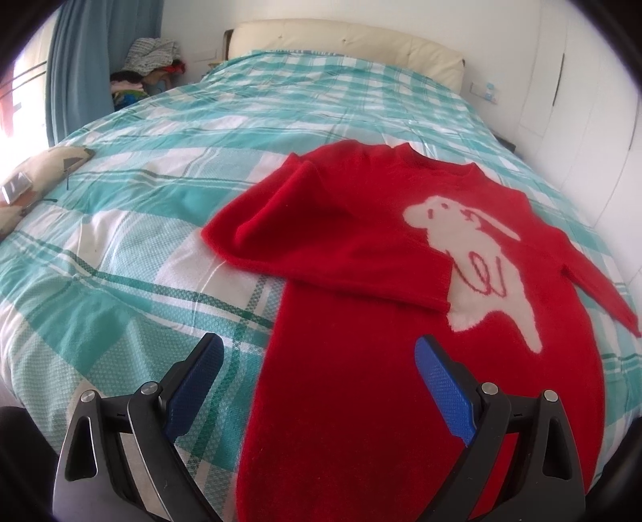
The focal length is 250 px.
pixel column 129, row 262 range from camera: 164 mm
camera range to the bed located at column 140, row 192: 241 mm
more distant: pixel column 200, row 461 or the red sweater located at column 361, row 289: The red sweater located at column 361, row 289
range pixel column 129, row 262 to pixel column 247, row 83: 1228 mm
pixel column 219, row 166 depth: 287 mm
